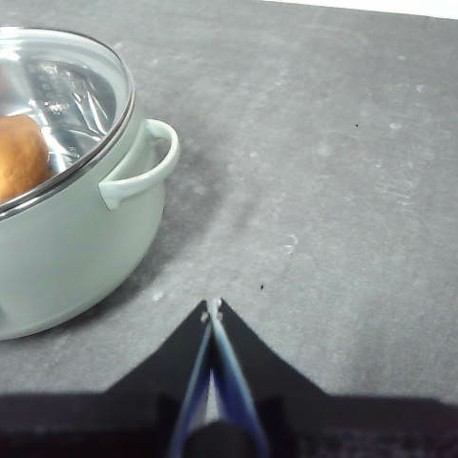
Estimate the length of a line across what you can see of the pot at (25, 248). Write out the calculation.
Actual span ≈ 24.8 cm
Opposite edges: (40, 29), (40, 331)
Span in the image = 331 − 29 = 302 px
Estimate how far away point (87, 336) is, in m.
0.336
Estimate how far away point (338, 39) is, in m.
0.600
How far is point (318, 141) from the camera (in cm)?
46.3
